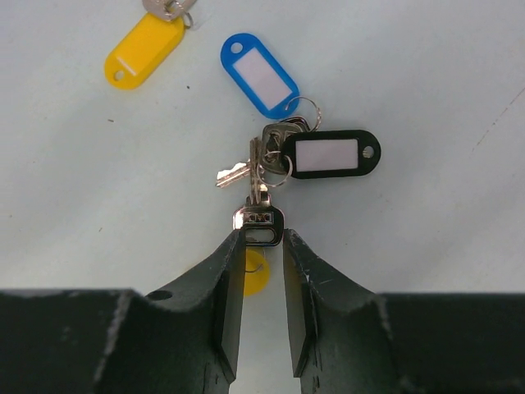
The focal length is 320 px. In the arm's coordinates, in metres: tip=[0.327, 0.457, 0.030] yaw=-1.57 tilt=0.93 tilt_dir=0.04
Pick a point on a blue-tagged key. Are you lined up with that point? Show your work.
Blue-tagged key: pixel (247, 59)
Spot straight below the gripper: (263, 234)
Error right in the image ~ -0.008 m
Error up in the image ~ 0.085 m
Image right, in the arm's axes = (cos(yaw), sin(yaw)) = (cos(-1.57), sin(-1.57)) = (0.001, -1.000)
Image up, in the arm's axes = (-sin(yaw), cos(yaw)) = (1.000, 0.001)
Move = error right * image right + error up * image up = -0.008 * (0.001, -1.000) + 0.085 * (1.000, 0.001) = (0.085, 0.008) m
Goal = tip + move = (0.327, 0.457) + (0.085, 0.008) = (0.412, 0.465) m
Distance to move = sqrt(0.085**2 + 0.008**2) = 0.085 m
Lined up (within 0.02 m)? 0.085 >= 0.02, so no
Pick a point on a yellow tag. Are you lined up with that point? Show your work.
Yellow tag: pixel (146, 45)
Spot straight below the gripper: (263, 234)
Error right in the image ~ -0.057 m
Error up in the image ~ 0.093 m
Image right, in the arm's axes = (cos(yaw), sin(yaw)) = (cos(-1.57), sin(-1.57)) = (0.001, -1.000)
Image up, in the arm's axes = (-sin(yaw), cos(yaw)) = (1.000, 0.001)
Move = error right * image right + error up * image up = -0.057 * (0.001, -1.000) + 0.093 * (1.000, 0.001) = (0.093, 0.057) m
Goal = tip + move = (0.327, 0.457) + (0.093, 0.057) = (0.420, 0.514) m
Distance to move = sqrt(0.093**2 + 0.057**2) = 0.109 m
Lined up (within 0.02 m)? 0.109 >= 0.02, so no
